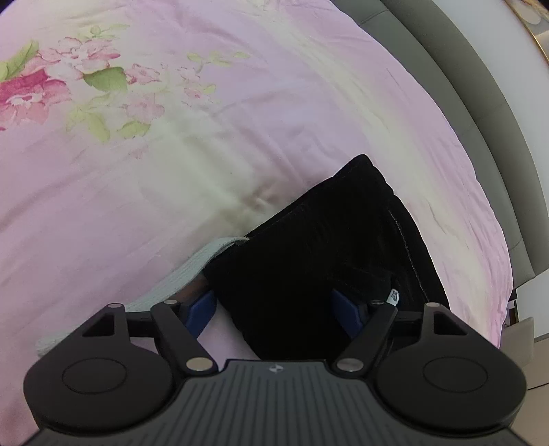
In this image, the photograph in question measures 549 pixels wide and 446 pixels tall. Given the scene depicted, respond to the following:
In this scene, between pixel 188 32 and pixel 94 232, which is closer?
pixel 94 232

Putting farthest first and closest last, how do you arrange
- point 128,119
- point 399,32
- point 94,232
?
point 399,32, point 128,119, point 94,232

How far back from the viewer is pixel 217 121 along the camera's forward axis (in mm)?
208

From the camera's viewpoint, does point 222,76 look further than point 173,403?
Yes

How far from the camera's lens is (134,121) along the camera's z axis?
15.4 cm

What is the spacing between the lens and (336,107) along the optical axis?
0.371m

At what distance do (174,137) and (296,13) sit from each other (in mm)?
562

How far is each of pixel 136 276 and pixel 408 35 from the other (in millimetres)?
1216

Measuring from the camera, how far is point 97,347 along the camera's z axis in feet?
0.186

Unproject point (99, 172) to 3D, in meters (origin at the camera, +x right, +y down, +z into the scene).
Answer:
(-0.109, -0.034, 0.129)

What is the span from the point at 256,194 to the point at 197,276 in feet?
0.308

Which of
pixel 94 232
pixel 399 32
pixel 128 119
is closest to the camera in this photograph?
pixel 94 232

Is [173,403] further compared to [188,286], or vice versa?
[188,286]

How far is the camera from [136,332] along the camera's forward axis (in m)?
0.082

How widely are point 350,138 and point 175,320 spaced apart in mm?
352

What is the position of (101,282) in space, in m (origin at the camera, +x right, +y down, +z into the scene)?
(-0.094, 0.030, 0.113)

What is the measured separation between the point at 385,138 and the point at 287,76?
0.255 metres

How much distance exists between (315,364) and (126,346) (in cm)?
5.5

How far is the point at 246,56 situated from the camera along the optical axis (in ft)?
0.885

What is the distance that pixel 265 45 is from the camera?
0.311 metres

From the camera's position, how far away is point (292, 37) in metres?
0.392

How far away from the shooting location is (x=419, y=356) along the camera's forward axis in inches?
2.23

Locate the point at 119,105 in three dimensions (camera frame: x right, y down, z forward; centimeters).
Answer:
(-11.4, -9.0, 14.7)
